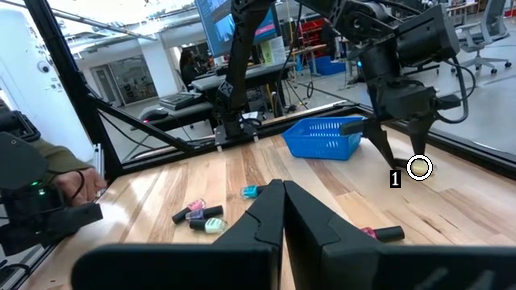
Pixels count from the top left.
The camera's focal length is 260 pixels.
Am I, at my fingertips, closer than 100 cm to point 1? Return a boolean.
True
